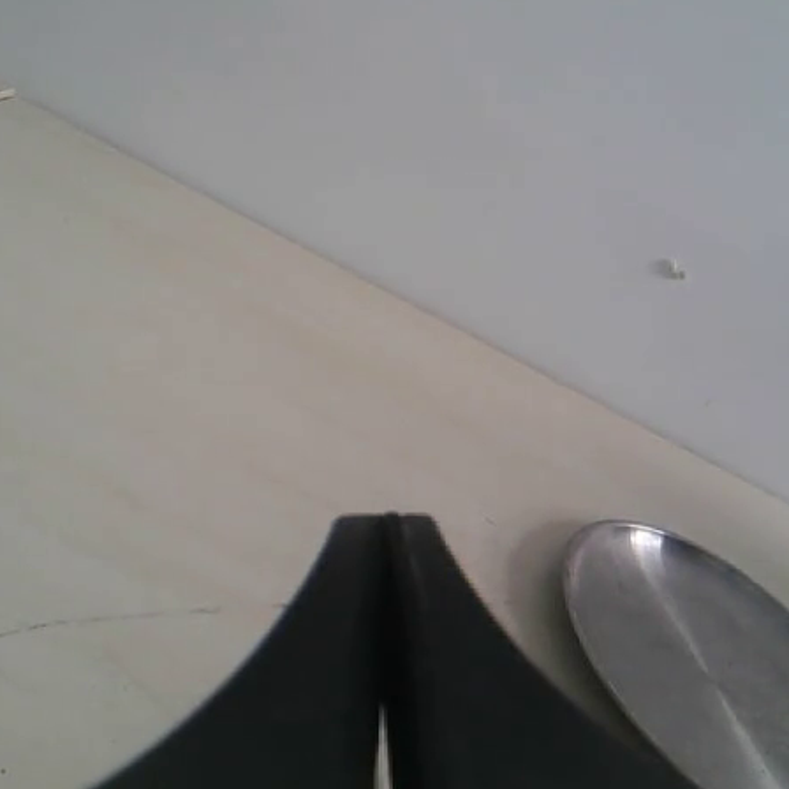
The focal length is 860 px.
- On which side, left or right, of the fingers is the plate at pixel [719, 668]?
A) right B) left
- A)
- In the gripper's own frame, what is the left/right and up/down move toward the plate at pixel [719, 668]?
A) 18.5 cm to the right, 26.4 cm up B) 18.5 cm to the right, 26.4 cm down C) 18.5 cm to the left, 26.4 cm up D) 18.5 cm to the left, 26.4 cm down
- B)
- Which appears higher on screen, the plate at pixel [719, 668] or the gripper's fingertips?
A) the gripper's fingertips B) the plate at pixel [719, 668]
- A)
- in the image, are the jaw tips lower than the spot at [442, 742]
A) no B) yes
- A)
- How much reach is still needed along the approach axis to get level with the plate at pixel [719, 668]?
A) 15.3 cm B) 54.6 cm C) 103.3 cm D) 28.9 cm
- D)
